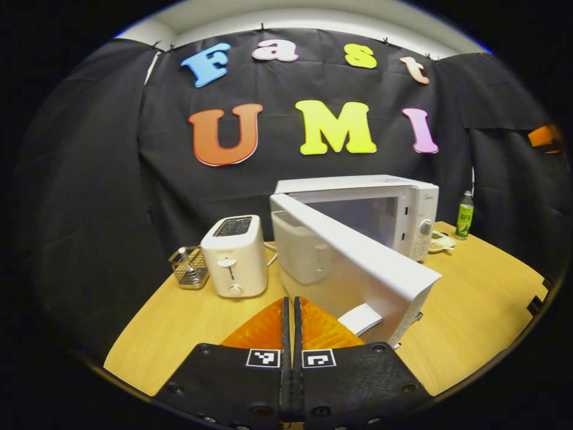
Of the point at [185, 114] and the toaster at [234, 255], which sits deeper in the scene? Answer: It would be the point at [185, 114].
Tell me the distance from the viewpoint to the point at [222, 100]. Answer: The depth is 63.6 cm.
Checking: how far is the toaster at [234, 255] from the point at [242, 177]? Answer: I'd say 44.0 cm.
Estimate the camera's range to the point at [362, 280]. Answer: About 12.0 cm from the camera.
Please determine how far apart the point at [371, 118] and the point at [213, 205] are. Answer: Somewhere around 80.5 cm.
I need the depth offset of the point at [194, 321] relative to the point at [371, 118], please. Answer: Roughly -40.0 cm.
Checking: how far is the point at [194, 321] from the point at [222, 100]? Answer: Around 86.4 cm.
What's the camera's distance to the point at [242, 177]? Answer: Roughly 70.7 cm from the viewpoint.
